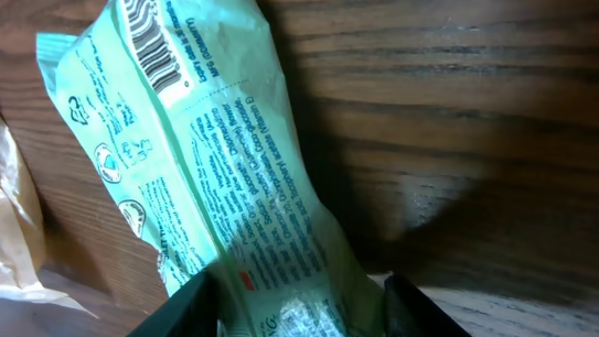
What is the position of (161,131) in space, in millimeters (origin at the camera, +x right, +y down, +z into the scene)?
(-30, -8, 80)

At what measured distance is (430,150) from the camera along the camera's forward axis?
8.0 centimetres

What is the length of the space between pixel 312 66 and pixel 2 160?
0.646 ft

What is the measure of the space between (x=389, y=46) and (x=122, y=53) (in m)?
0.06

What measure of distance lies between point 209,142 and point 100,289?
0.20 m

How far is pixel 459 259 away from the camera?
0.09m

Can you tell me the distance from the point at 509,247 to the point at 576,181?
21 mm

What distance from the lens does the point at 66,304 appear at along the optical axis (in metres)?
0.22

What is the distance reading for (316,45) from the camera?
8.3 cm

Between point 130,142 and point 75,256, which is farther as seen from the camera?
point 75,256

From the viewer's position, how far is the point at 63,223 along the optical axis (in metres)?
0.21

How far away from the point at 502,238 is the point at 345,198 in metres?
0.04

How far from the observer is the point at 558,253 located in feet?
0.25

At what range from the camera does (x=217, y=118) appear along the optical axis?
2.88 inches

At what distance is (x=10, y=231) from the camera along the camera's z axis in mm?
198

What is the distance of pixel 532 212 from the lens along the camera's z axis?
2.93 inches

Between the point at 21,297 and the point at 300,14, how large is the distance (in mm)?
230

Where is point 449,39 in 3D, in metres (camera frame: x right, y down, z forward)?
(0.029, -0.025, 0.068)

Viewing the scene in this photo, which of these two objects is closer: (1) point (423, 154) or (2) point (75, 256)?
(1) point (423, 154)

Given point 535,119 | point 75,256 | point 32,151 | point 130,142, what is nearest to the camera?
point 535,119

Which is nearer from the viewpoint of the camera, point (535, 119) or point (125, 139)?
point (535, 119)

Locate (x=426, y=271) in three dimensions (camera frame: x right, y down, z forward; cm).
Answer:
(3.4, 2.8, 9.5)

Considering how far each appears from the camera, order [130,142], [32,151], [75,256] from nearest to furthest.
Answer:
[130,142] < [32,151] < [75,256]
